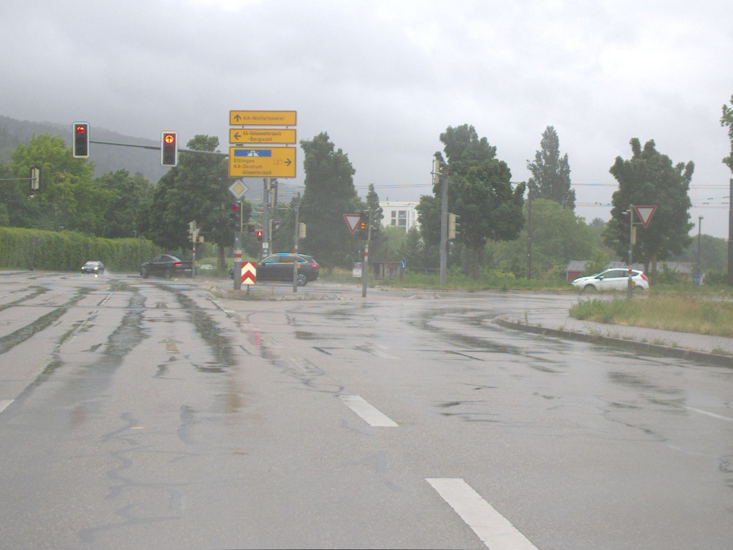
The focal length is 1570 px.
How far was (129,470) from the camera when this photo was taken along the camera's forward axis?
35.5 ft

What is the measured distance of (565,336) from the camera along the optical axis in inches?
1329

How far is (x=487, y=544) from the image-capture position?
327 inches

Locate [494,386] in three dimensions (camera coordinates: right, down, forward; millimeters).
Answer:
(1512, 1303, 18573)

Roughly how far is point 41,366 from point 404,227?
4062cm

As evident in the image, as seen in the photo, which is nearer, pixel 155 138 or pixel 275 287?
pixel 275 287

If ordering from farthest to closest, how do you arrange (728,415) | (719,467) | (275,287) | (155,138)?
(155,138), (275,287), (728,415), (719,467)

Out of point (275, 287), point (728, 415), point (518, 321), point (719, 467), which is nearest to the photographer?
point (719, 467)

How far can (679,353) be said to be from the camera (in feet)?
87.6

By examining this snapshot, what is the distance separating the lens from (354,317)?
6030 cm

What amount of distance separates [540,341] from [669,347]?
917cm

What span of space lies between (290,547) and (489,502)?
6.70ft

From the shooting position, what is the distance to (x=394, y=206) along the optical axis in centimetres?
6015

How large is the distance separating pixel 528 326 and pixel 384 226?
74.0 ft

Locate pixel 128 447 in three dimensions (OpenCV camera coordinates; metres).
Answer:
(-1.83, 1.32, 12.07)

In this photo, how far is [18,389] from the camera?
17.0 m

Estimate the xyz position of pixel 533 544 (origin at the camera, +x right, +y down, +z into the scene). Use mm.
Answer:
(883, 1415, 8323)

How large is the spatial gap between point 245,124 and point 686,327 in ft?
99.4

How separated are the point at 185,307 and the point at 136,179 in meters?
5.21

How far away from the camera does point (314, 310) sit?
6043 cm

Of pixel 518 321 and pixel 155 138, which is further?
pixel 155 138

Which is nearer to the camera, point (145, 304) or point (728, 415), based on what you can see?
point (728, 415)

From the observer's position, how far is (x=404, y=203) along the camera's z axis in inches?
2366
